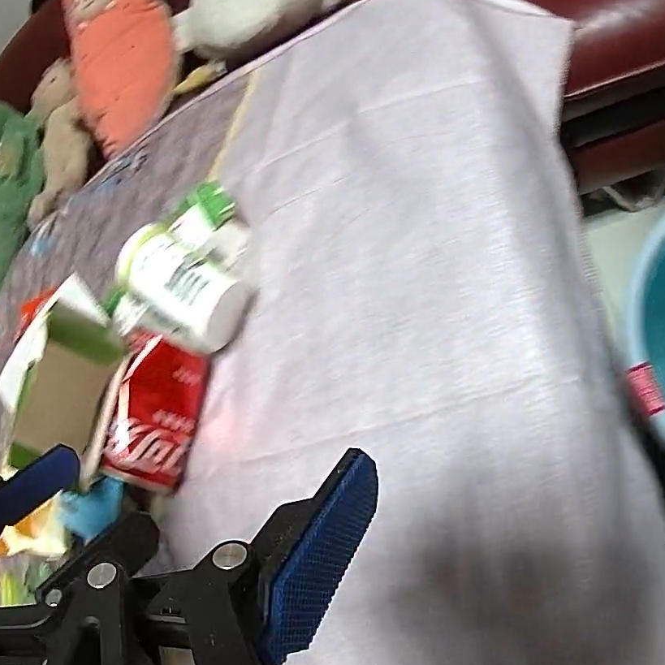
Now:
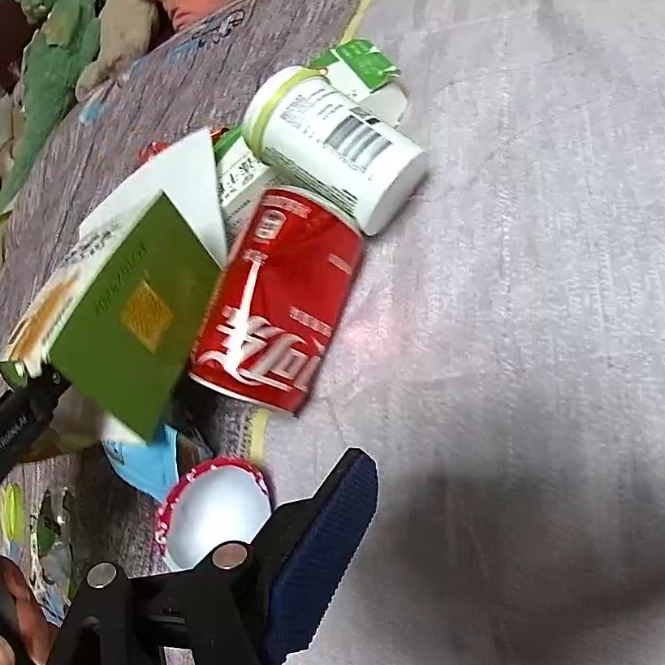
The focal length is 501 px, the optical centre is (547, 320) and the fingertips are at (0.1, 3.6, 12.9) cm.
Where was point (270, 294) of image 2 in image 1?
[138, 404]
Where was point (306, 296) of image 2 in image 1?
[165, 403]
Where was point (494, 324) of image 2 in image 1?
[289, 413]
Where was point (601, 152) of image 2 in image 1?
[370, 255]
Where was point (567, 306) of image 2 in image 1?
[334, 392]
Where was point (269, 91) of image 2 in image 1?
[132, 246]
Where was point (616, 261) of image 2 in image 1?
[372, 350]
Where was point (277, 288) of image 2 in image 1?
[143, 399]
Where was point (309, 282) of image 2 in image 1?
[164, 392]
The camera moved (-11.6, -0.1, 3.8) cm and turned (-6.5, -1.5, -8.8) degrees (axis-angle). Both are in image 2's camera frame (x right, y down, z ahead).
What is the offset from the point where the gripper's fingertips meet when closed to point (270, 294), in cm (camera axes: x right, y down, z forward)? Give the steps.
Match in image 1: (138, 404)
Lens distortion: too large to triangulate
Depth ≈ 18.4 cm
Right of the camera ≈ -11.5 cm
Down from the camera ≈ -1.1 cm
Offset = (right, down, depth) - fingertips = (-11.5, -1.1, 18.4) - (0.1, 3.6, 12.9) = (-11.6, -4.7, 5.5) cm
Between the fingers? no
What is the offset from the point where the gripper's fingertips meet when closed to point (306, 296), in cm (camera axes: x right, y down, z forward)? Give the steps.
Match in image 1: (165, 403)
Lens distortion: too large to triangulate
Depth ≈ 20.0 cm
Right of the camera ≈ -10.5 cm
Down from the camera ≈ -1.0 cm
Offset = (right, down, depth) - fingertips = (-10.5, -1.0, 20.0) - (0.1, 3.6, 12.9) = (-10.6, -4.6, 7.1) cm
Between the fingers? no
